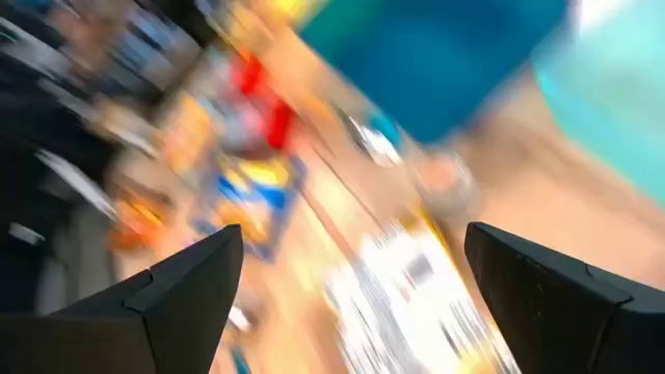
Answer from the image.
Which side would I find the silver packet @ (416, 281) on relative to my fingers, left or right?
Right
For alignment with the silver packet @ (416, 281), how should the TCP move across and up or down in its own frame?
44 millimeters right, 80 millimeters down
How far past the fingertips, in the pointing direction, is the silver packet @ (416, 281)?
89 millimeters
